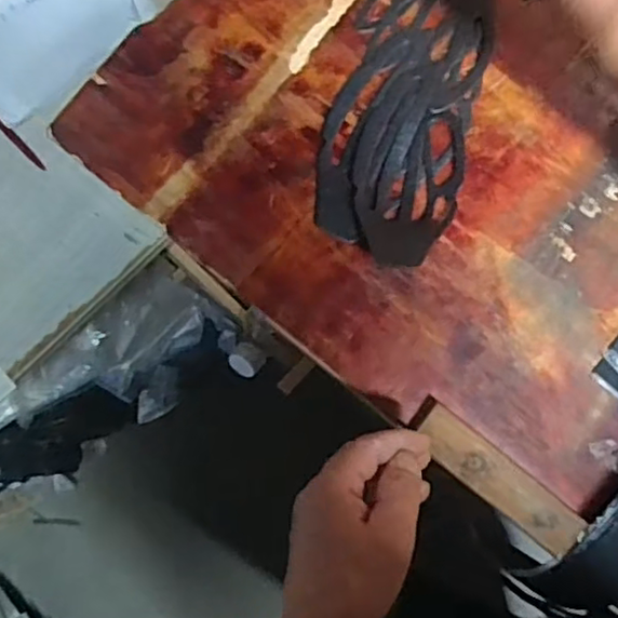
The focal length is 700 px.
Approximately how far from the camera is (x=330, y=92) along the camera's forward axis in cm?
54.9

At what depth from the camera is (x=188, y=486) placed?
1.368 meters

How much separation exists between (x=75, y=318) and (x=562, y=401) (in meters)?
0.453

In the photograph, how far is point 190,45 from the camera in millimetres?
556

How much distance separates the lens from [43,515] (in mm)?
1362

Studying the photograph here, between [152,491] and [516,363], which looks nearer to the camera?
[516,363]

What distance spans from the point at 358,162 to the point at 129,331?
2.090 ft

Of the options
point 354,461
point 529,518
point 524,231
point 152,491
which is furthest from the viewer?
point 152,491

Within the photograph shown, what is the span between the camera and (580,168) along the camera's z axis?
0.542m

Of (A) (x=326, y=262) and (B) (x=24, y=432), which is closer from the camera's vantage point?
(A) (x=326, y=262)

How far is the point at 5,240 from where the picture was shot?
2.223ft

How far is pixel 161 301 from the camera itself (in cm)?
112.2

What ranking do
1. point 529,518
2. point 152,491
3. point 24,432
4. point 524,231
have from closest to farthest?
point 529,518 → point 524,231 → point 24,432 → point 152,491

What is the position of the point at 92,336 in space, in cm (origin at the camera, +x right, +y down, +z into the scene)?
(-31.5, 4.0, 102.9)

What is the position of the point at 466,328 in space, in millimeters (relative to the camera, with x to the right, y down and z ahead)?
(120, 15, 531)

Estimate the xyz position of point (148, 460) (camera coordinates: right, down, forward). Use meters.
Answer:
(-0.311, 0.294, 1.370)

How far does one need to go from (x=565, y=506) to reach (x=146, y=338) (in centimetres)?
75.7

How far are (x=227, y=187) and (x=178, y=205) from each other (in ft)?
0.132

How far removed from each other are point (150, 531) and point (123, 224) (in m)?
0.868

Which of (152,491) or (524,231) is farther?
(152,491)

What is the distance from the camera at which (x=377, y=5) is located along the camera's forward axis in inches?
21.97

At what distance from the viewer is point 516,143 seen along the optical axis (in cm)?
54.4

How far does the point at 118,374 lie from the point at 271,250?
637mm
